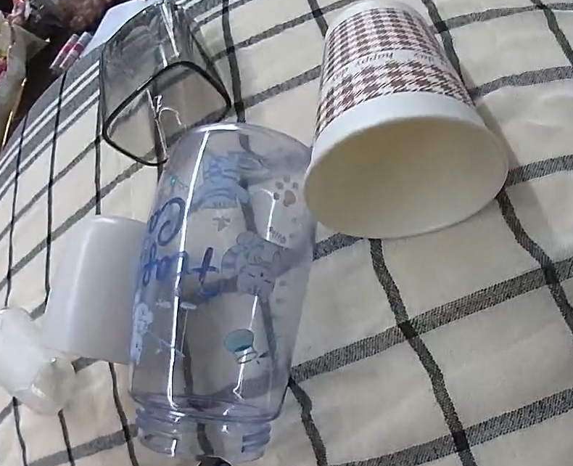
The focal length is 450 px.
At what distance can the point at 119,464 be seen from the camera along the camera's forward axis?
0.220m

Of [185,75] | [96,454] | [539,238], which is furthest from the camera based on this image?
[185,75]

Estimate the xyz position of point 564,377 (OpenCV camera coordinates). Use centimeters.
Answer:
(10.5, 5.2, 13.9)

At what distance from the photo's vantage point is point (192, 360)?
145 millimetres

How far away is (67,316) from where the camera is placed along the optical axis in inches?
7.07

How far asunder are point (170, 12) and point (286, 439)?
9.79 inches

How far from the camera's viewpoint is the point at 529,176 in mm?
173

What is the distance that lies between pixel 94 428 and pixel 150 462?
5.2cm

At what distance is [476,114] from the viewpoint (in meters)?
0.134

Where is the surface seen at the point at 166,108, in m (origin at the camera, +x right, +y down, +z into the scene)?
(-0.082, -0.084, 0.284)

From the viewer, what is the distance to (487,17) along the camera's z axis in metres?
0.214

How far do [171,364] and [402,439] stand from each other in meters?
0.095

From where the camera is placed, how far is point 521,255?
0.163 meters

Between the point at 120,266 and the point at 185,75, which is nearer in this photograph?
the point at 120,266

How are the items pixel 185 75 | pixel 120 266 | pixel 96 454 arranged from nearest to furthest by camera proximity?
1. pixel 120 266
2. pixel 96 454
3. pixel 185 75

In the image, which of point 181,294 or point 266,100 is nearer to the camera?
point 181,294

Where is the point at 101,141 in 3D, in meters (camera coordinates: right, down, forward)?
(-0.144, -0.075, 0.320)

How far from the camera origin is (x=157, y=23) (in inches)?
9.69

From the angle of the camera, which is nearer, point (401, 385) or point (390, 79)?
point (390, 79)

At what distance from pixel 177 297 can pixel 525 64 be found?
193 mm

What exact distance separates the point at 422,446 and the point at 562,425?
0.187 ft

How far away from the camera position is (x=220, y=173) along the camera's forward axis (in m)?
0.156

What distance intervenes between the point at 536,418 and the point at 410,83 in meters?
0.131
